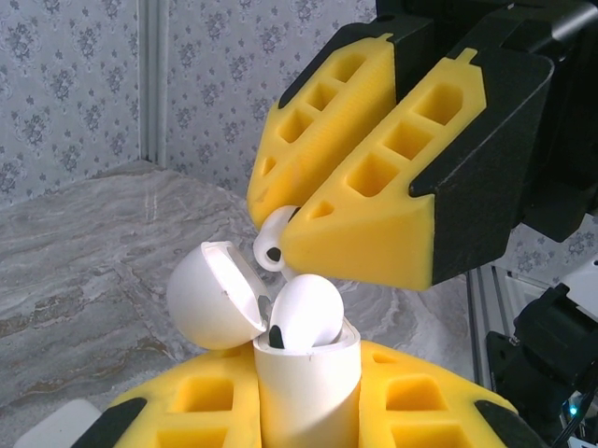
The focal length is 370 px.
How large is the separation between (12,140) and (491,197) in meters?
0.690

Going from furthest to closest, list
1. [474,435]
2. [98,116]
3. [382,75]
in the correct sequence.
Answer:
[98,116]
[382,75]
[474,435]

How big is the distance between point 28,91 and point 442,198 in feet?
2.256

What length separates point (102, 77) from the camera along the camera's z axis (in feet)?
2.204

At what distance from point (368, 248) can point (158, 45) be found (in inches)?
31.74

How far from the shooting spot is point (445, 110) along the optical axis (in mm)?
89

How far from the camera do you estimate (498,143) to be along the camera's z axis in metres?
0.076

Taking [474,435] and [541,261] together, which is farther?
[541,261]

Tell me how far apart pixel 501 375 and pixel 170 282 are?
492 millimetres

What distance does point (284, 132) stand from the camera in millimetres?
114

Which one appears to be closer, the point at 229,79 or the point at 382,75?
the point at 382,75

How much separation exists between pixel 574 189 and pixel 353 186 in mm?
68

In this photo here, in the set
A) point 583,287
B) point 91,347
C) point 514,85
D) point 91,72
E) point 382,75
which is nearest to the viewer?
point 514,85

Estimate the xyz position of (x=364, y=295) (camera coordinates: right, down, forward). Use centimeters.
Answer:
(9.2, 10.6, 54.9)

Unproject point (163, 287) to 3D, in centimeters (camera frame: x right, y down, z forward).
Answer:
(-18.3, 8.3, 47.6)

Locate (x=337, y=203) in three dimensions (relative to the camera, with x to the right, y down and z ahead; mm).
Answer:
(8, -5, 87)

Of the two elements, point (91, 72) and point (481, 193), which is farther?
point (91, 72)

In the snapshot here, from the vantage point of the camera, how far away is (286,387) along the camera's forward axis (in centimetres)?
6.4

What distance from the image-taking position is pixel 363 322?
0.498m

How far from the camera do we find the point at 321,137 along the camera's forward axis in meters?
0.105

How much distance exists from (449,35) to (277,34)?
0.634m

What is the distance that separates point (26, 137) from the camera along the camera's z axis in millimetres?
575

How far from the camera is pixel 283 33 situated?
663 millimetres
